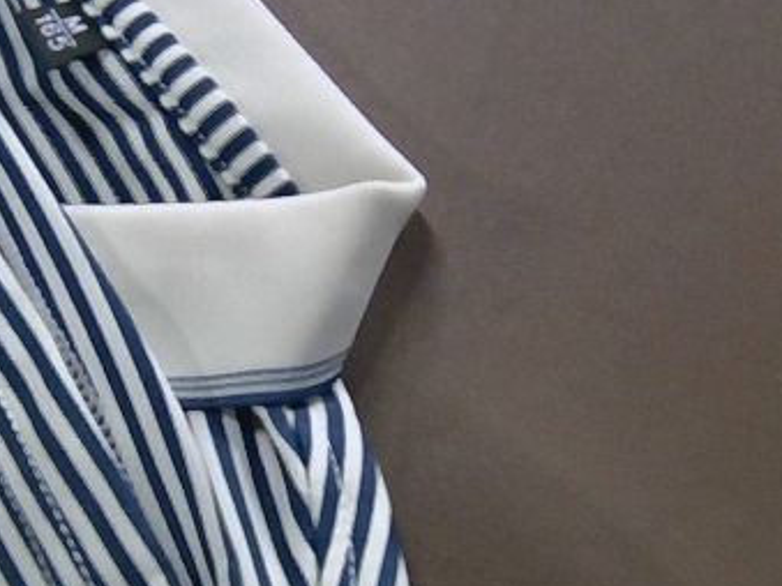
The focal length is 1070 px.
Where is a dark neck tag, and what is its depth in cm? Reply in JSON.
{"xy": [63, 33], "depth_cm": 22.2}
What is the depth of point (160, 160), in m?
0.217
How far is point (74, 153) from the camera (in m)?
0.220
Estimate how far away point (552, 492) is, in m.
0.201
